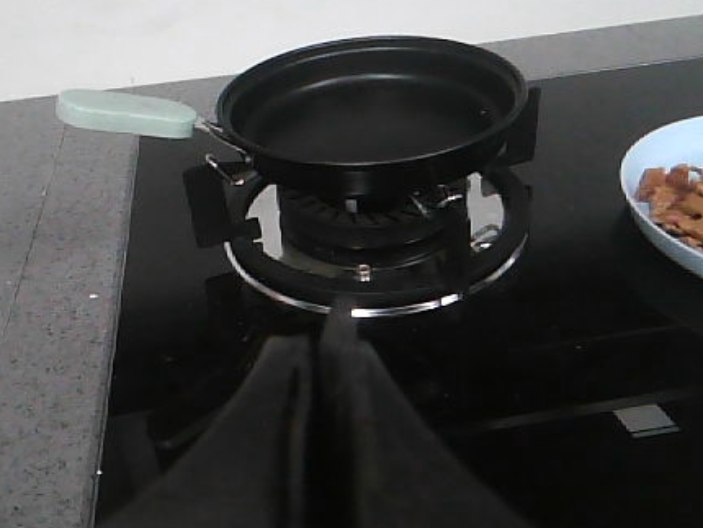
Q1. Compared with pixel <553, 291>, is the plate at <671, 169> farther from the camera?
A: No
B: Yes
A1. B

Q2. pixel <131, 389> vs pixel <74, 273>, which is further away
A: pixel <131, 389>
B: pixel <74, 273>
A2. B

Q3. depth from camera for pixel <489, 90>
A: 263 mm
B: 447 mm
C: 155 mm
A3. B

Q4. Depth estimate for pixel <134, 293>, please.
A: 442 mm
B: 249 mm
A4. A

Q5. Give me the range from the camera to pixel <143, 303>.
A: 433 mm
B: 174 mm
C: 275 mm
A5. A

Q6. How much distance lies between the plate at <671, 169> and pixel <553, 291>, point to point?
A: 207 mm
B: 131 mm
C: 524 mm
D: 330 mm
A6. B

